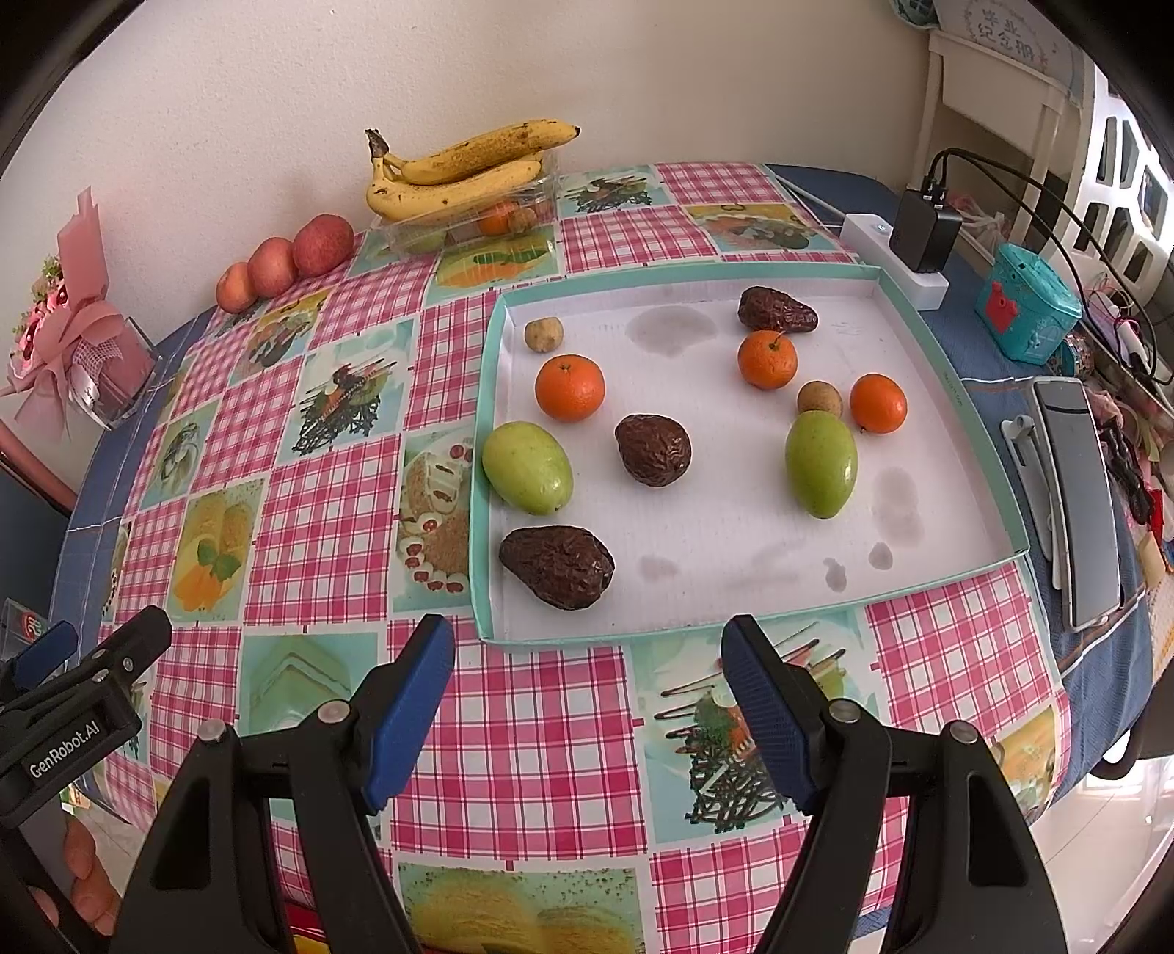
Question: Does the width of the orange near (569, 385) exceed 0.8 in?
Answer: Yes.

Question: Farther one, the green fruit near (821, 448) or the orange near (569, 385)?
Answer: orange

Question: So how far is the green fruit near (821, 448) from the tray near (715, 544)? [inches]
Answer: 2.8

